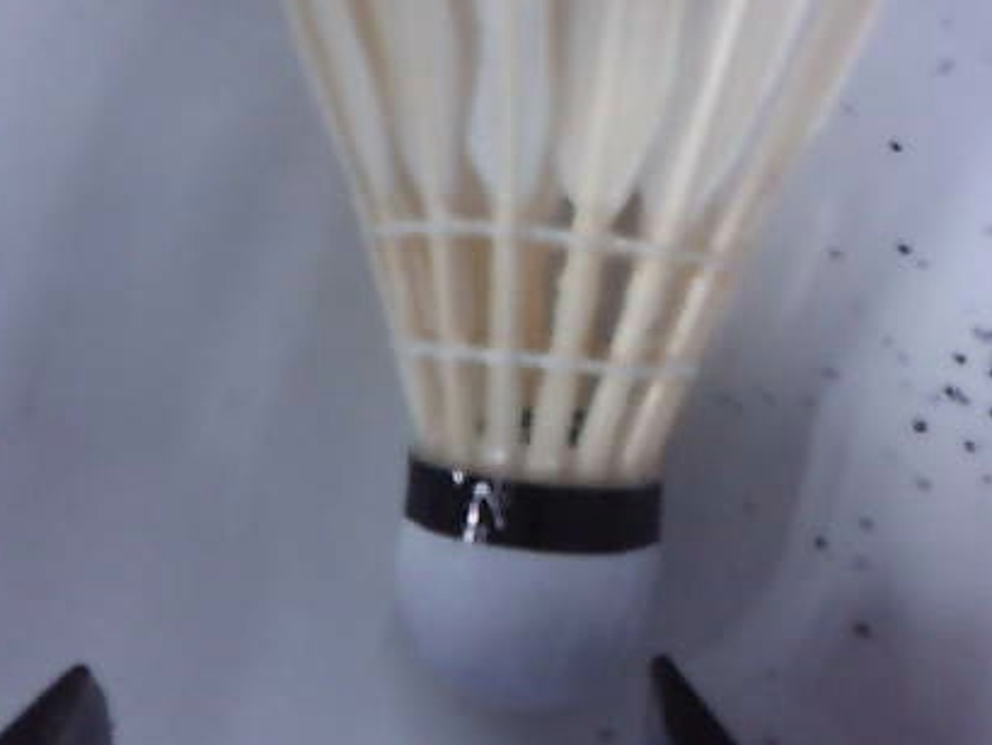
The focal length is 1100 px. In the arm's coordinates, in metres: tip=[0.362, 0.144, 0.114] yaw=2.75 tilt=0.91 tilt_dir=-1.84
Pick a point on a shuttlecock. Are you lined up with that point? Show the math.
Shuttlecock: at (569, 206)
Spot straight below the gripper: (423, 672)
Gap right in the picture ≈ 0.017 m
Gap up in the picture ≈ 0.040 m
Picture right, in the arm's axes = (cos(yaw), sin(yaw)) = (cos(2.75), sin(2.75)) = (-0.924, 0.382)
Picture up, in the arm's axes = (-sin(yaw), cos(yaw)) = (-0.382, -0.924)
Move = gap right × picture right + gap up × picture up = 0.017 × (-0.924, 0.382) + 0.040 × (-0.382, -0.924) = (-0.031, -0.030) m
New position = tip + move = (0.362, 0.144) + (-0.031, -0.030) = (0.331, 0.114) m
Length of the move = √((-0.031)² + (-0.030)²) = 0.043 m
Lined up (within 0.02 m)? 0.043 ≥ 0.02, so no
